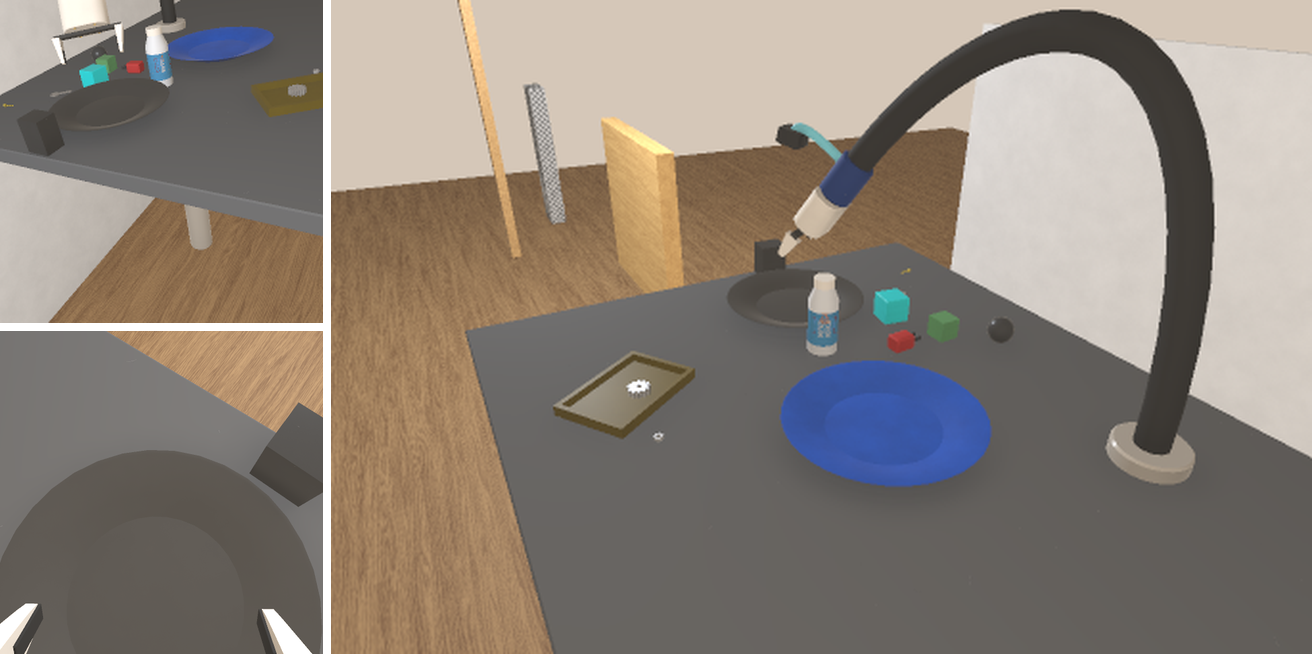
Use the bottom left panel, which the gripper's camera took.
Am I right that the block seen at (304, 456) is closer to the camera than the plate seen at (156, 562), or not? Yes
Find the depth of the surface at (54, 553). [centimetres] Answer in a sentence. The z-distance from the camera to the surface at (54, 553) is 24.7 cm.
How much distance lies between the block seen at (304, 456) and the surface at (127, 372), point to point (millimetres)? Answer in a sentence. The block seen at (304, 456) and the surface at (127, 372) sit about 168 mm from each other.
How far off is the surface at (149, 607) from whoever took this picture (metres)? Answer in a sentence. The distance between the lens and the surface at (149, 607) is 0.239 m.
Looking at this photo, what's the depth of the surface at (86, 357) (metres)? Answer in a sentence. Measured from the camera, the surface at (86, 357) is 0.296 m away.
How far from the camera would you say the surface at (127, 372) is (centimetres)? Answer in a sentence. The camera is separated from the surface at (127, 372) by 29.0 cm.
